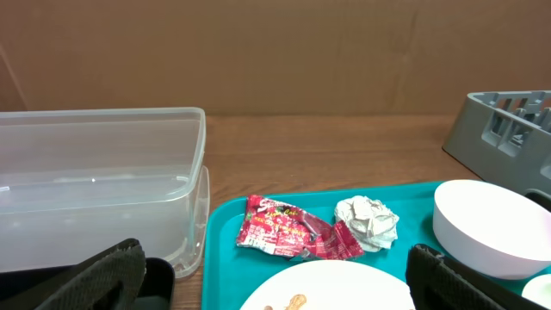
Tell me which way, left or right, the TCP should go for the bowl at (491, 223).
Right
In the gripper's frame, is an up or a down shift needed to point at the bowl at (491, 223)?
Down
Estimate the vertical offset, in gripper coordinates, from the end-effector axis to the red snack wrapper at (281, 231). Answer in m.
0.134 m down
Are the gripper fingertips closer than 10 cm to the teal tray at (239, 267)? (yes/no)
No
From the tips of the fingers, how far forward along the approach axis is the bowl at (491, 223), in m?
~0.154 m
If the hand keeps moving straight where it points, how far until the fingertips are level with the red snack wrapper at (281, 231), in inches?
~6.5 in
